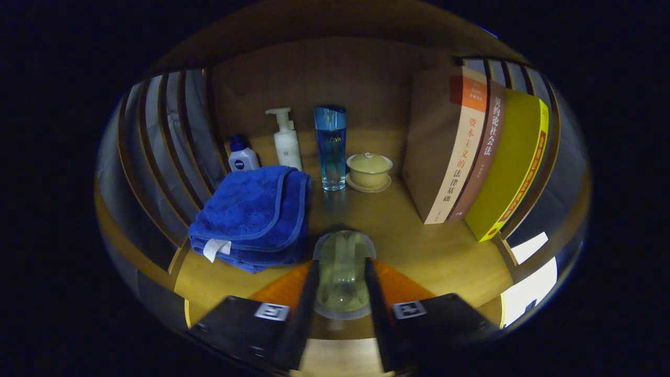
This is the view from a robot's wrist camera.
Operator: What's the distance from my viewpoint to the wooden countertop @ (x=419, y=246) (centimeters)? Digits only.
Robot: 22.2
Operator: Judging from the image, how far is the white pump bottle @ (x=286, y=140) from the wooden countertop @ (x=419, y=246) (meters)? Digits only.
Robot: 0.298
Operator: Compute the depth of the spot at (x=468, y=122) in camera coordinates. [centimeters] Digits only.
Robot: 13.9
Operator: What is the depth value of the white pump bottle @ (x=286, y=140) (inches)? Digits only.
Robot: 11.3
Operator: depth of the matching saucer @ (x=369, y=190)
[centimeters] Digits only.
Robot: 31.3
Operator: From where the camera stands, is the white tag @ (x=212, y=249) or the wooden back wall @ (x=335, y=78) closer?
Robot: white tag
